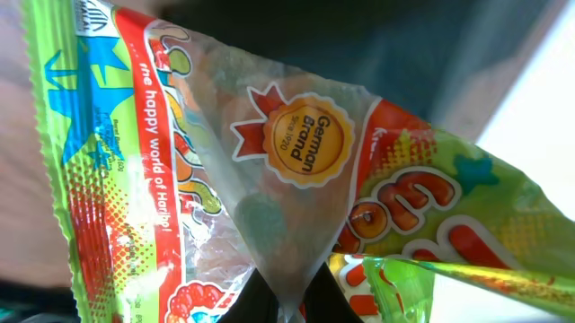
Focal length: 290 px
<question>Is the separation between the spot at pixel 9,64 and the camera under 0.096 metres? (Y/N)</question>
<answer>N</answer>
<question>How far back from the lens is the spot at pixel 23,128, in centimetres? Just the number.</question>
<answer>19.4</answer>
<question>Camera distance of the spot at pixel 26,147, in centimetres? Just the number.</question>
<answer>20.6</answer>
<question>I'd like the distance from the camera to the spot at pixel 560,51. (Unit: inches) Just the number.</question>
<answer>16.4</answer>
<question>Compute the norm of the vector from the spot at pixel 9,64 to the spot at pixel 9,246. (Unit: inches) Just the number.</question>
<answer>7.9</answer>
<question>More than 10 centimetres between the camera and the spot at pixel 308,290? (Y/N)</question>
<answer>N</answer>
